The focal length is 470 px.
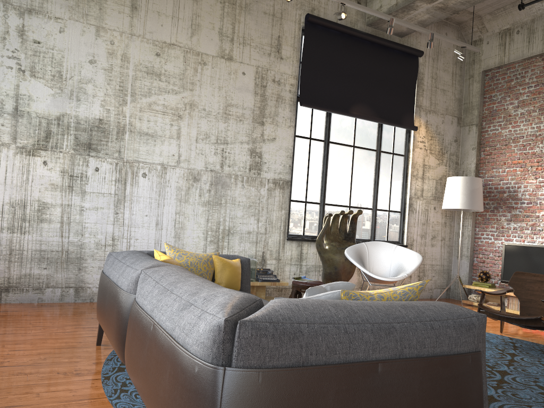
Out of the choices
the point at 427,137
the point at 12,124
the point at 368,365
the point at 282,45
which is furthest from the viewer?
the point at 427,137

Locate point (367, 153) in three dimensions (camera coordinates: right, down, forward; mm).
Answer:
(1677, -1153, 8236)

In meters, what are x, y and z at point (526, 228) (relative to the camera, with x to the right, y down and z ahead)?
(4.31, 0.16, 7.98)

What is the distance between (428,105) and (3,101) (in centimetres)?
690

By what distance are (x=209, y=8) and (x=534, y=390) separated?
604 cm

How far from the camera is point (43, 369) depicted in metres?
3.34

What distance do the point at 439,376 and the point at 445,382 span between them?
45 mm

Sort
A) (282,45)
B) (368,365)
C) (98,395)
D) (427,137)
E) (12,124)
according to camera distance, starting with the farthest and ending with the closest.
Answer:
1. (427,137)
2. (282,45)
3. (12,124)
4. (98,395)
5. (368,365)

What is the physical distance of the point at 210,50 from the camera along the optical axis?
6714 mm

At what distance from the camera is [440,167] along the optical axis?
352 inches

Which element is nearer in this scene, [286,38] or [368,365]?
[368,365]

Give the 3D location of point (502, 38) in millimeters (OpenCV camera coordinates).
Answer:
(4177, -3277, 8539)

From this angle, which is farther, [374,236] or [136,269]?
[374,236]

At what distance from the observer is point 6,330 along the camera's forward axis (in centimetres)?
432

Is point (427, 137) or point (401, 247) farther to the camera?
point (427, 137)

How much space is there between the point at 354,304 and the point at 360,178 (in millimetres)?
6465

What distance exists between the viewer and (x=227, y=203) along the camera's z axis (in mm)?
6879

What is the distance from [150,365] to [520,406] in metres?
2.65

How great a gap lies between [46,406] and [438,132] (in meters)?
8.09

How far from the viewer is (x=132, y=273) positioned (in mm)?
2977

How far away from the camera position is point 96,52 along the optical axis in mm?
5990

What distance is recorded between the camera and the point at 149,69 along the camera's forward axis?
6.31 metres

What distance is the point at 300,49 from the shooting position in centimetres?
750
